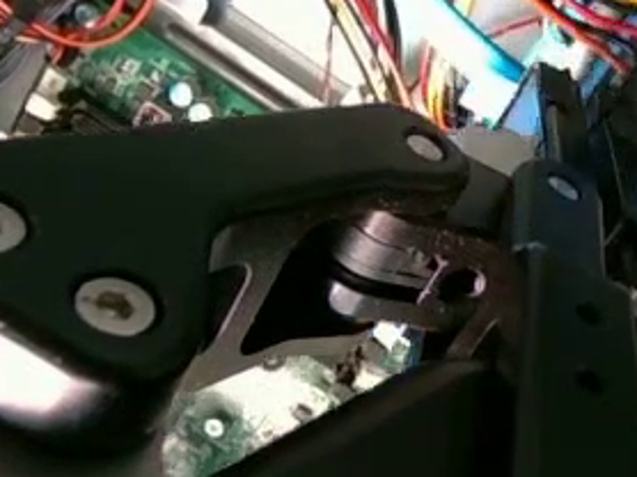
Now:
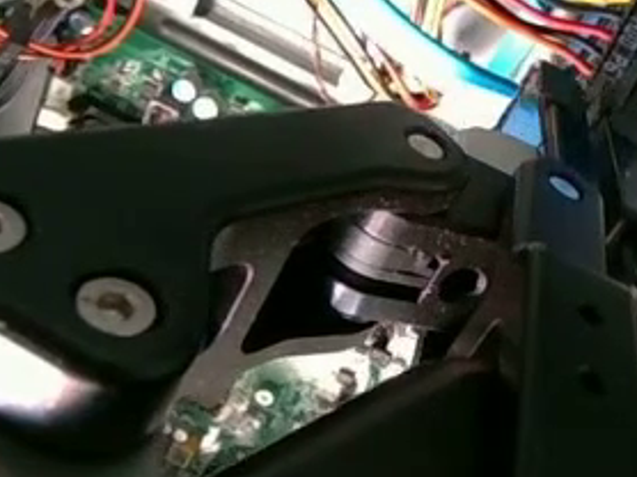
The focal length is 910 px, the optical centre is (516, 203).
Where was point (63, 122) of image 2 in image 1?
[50, 111]
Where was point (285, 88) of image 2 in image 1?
[280, 105]
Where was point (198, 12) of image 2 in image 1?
[205, 20]
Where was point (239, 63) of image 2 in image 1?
[238, 75]
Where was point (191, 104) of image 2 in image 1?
[186, 109]
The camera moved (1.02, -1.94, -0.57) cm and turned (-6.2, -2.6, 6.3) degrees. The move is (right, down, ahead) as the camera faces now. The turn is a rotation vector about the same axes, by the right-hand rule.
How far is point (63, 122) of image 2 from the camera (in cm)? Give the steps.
Same point in image 1: (50, 111)
Lens distortion: small
Without the rotation = (50, 111) rotated by (6.2, 2.6, -6.3) degrees = (82, 63)
Parallax in y = 63 − 122 = -59 px
Pixels from centre = 63 − 203 = -140 px
Depth = (focal length × move down − pixels from centre × move ahead) ÷ parallax = (910 × (-1.94) − (-140) × (-0.57)) ÷ (-59) = (-1765.4 − 79.8) ÷ (-59) = -1845.2 ÷ (-59) = 31.3 cm
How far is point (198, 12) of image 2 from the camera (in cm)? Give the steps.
Same point in image 1: (205, 20)
Lens distortion: small
Without the rotation = (205, 20) rotated by (6.2, 2.6, -6.3) degrees = (219, -47)
Parallax in y = -47 − 12 = -59 px
Pixels from centre = -47 − 203 = -250 px
Depth = (focal length × move down − pixels from centre × move ahead) ÷ parallax = (910 × (-1.94) − (-250) × (-0.57)) ÷ (-59) = (-1765.4 − 142.5) ÷ (-59) = -1907.9 ÷ (-59) = 32.3 cm
